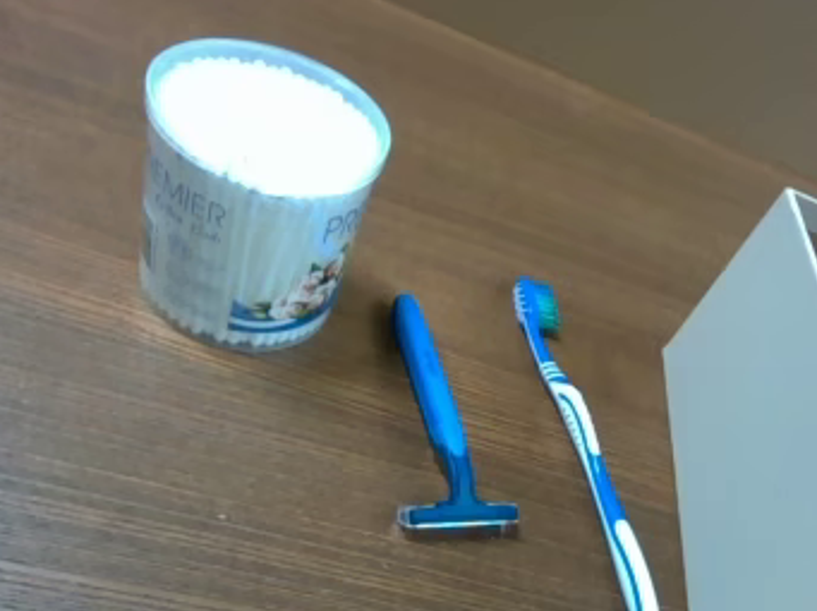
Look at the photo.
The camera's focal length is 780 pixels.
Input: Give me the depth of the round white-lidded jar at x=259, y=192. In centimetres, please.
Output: 23.7
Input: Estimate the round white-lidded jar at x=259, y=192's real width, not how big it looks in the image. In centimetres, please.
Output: 6.9
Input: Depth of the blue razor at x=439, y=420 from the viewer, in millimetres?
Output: 289
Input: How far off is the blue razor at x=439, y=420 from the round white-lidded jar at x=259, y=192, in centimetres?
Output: 10.2
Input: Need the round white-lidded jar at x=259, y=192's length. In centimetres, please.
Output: 10.7
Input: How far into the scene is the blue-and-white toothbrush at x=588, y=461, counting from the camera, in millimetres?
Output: 313
